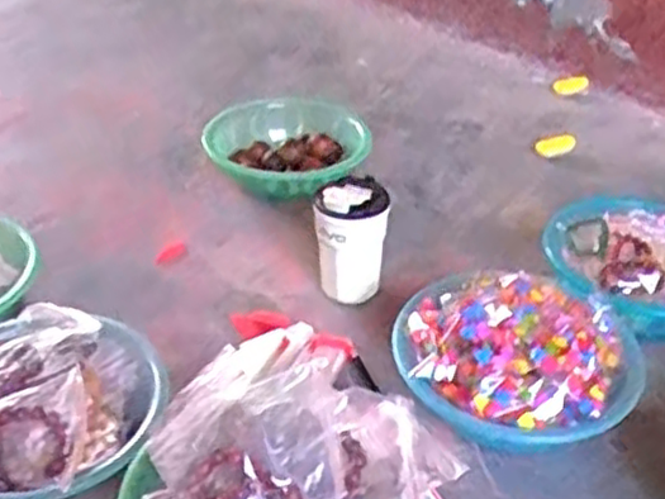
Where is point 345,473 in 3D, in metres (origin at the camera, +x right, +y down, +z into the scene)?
(0.010, 0.177, 0.670)

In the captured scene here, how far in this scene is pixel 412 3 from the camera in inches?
74.08

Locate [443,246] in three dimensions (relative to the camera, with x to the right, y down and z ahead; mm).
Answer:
(145, -4, 1108)

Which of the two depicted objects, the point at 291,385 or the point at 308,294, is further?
the point at 308,294

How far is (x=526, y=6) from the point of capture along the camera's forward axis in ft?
5.100

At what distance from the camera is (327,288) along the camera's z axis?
1.008 meters

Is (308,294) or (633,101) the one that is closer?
(308,294)

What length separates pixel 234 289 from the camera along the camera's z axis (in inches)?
41.73

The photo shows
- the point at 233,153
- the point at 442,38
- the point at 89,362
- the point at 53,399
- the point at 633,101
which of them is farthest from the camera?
the point at 442,38

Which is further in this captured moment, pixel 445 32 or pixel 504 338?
pixel 445 32

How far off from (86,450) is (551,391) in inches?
16.67

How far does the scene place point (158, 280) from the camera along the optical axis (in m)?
1.153

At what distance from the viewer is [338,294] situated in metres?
0.992

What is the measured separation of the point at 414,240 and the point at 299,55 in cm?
71.9

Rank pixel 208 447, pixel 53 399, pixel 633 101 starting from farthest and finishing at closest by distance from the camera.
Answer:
pixel 633 101 > pixel 53 399 > pixel 208 447

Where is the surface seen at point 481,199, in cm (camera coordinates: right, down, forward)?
(21.0, -7.0, 119.8)

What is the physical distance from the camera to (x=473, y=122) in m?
1.435

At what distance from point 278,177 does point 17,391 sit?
0.522 meters

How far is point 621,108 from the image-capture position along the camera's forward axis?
1470 millimetres

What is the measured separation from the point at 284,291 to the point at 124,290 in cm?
26.9

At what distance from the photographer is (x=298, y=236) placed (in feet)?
3.418

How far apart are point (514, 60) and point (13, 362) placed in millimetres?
1126

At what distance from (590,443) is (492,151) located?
60.4cm
